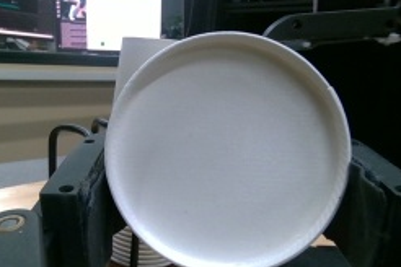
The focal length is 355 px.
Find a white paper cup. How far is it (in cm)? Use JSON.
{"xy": [228, 152], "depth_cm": 9.0}
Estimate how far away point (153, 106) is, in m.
0.091
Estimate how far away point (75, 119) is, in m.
1.643
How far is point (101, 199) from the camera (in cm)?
8.9
